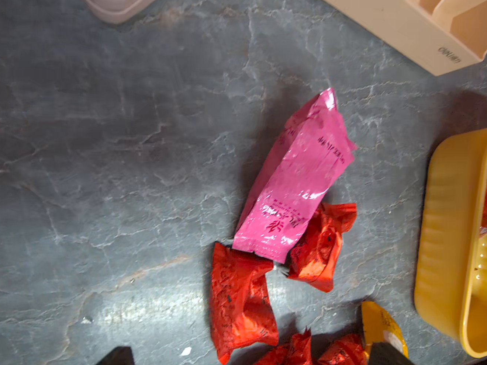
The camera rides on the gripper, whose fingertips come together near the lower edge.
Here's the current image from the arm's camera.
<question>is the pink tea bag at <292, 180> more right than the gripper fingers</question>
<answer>Yes</answer>
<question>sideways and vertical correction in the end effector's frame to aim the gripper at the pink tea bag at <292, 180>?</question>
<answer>It's 3cm to the right and 3cm up in the gripper's frame.</answer>
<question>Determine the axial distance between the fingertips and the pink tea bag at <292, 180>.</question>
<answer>11cm from the fingertips.</answer>
